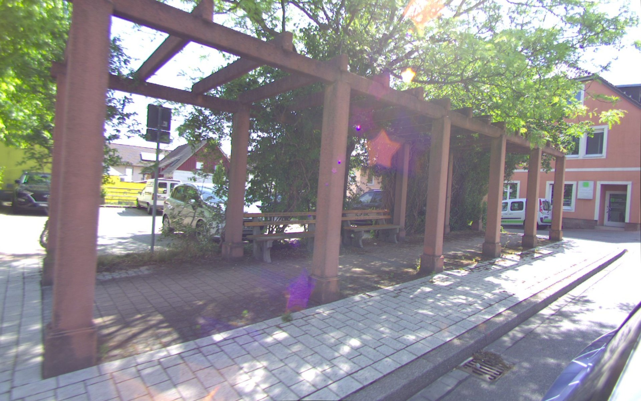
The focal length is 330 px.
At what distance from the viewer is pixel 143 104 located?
221 inches

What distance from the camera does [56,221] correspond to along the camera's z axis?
38.8 feet

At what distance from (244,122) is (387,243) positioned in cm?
469

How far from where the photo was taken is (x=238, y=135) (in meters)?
6.42

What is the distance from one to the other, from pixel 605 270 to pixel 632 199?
46.8 ft

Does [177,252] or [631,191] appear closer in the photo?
[177,252]

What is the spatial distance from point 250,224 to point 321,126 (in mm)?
10337

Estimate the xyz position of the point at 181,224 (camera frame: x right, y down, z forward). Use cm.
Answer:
(-249, 49, 612)

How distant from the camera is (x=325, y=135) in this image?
7372mm

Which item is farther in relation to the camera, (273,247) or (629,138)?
(629,138)

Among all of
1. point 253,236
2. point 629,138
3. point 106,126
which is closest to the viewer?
point 106,126

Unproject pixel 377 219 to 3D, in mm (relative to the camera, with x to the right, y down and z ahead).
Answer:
(1832, 649, 9910)

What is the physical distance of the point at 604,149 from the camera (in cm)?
1813

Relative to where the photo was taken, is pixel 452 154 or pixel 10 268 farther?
pixel 452 154

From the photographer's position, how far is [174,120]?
240 inches

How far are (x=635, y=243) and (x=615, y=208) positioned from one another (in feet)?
41.4

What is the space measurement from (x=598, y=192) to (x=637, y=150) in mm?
2664

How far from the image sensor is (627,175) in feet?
58.2

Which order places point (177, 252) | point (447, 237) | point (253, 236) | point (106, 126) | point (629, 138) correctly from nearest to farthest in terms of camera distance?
point (106, 126) < point (177, 252) < point (447, 237) < point (253, 236) < point (629, 138)

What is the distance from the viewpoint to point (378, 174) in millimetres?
9157

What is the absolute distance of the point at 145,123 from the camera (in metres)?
4.93

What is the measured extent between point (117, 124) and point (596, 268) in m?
9.73

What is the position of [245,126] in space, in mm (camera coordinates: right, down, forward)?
(-1294, -1237, 6109)
